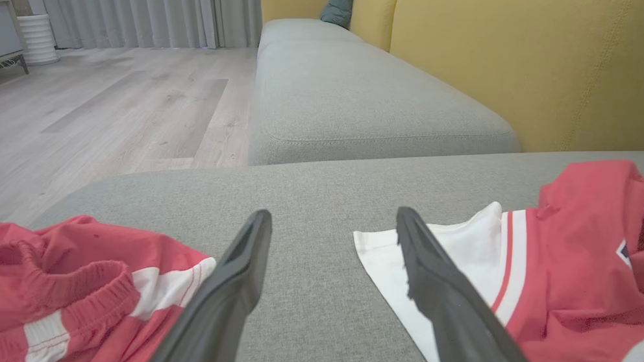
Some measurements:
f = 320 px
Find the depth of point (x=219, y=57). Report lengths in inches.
115.7
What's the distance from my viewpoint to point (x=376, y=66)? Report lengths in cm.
97.8
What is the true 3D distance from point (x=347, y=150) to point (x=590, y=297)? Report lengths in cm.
44.2
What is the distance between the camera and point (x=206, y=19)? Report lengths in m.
3.207
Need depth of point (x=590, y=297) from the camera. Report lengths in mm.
178
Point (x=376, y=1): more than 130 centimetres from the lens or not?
yes
